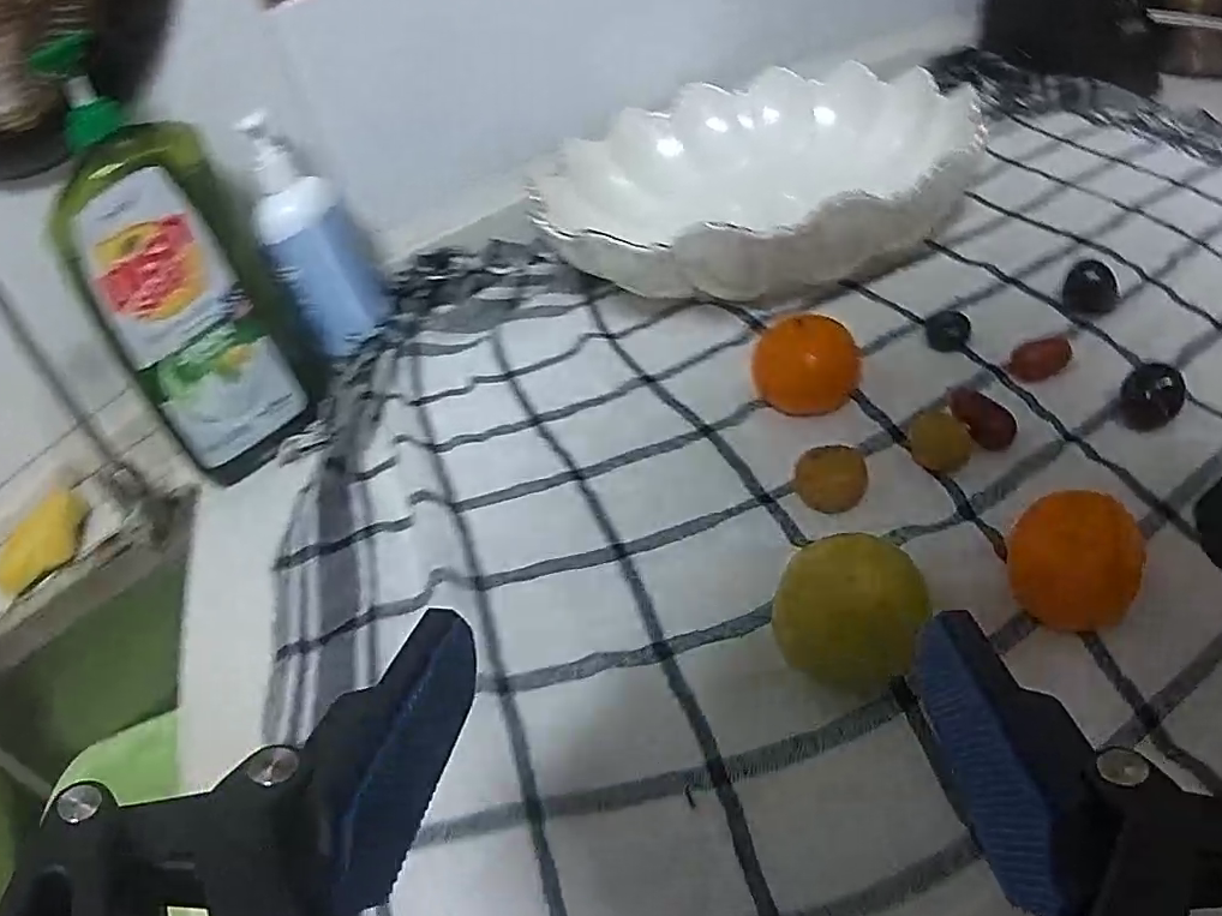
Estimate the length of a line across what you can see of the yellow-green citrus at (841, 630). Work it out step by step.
Actual span ~ 4.6 cm
Edges: (820, 684), (879, 536)
Apparent span = sqrt((879 - 820)**2 + (684 - 536)**2) = 159 px
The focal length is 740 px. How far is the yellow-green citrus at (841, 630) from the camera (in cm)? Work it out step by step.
Distance = focal length * actual span / apparent span = 740 * 4.6 / 159 = 21.4 cm
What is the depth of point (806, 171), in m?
0.503
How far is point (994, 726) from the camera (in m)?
0.083
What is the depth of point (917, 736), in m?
0.198
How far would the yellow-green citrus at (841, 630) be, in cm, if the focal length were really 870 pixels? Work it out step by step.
Distance = focal length * actual span / apparent span = 870 * 4.6 / 159 = 25.2 cm
